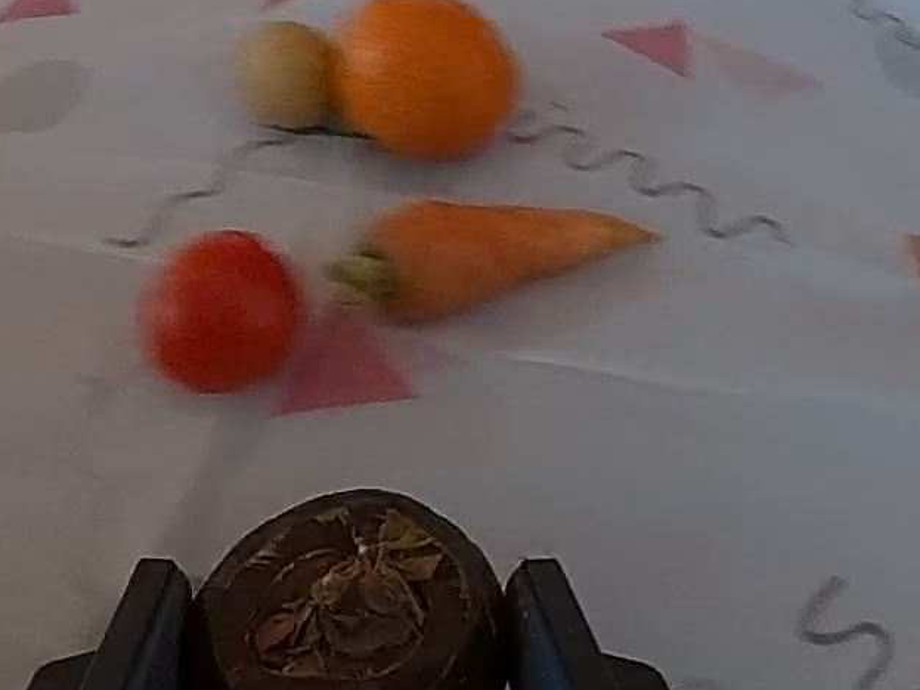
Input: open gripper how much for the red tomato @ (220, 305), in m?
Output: 0.027 m.
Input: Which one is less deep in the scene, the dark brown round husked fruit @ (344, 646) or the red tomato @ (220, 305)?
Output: The dark brown round husked fruit.
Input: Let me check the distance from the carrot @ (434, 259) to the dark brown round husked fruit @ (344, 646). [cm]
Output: 8.1 cm.
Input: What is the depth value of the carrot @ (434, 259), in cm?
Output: 16.6 cm.
